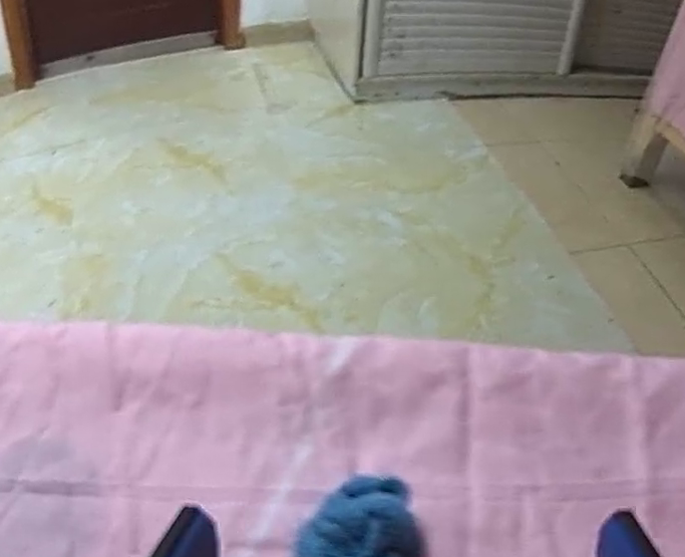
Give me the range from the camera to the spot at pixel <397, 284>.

Approximately 135.0 centimeters.

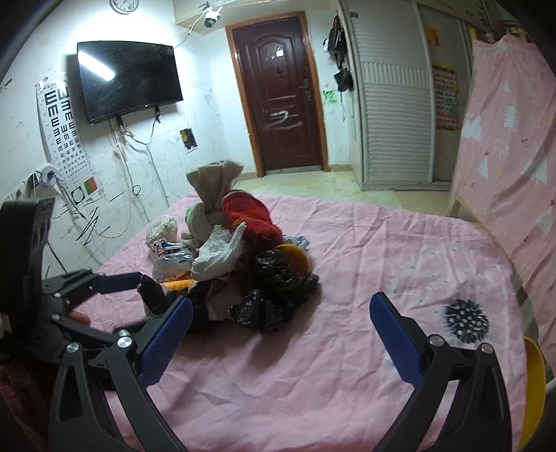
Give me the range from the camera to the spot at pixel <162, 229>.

Approximately 27.5 centimeters.

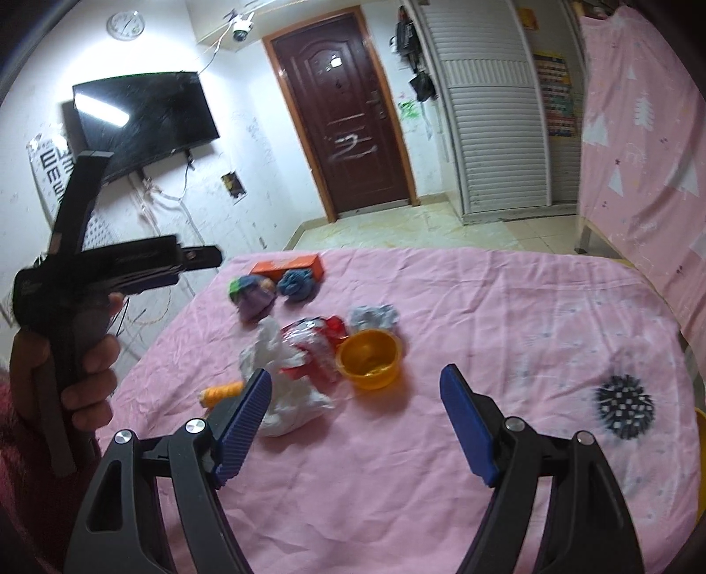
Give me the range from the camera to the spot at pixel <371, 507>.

Approximately 11.1 centimeters.

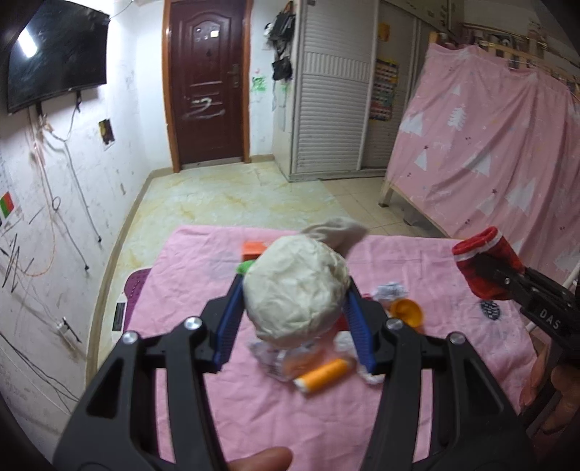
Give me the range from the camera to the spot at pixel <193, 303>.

Approximately 23.7 centimeters.

